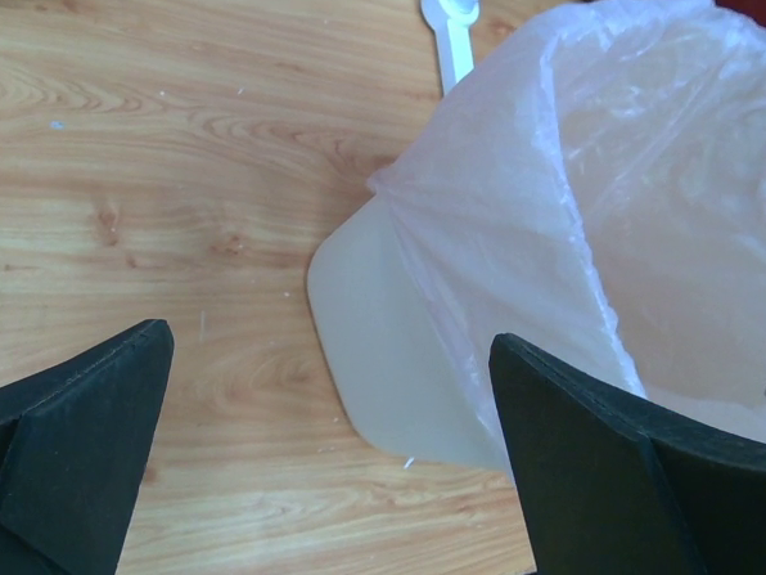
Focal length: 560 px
Q: How far should the hand move laterally to line up with the trash bag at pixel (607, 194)?
A: That's 175 mm right.
Q: What's the approach-axis offset to the trash bag from the fingertips?
A: 189 mm more.
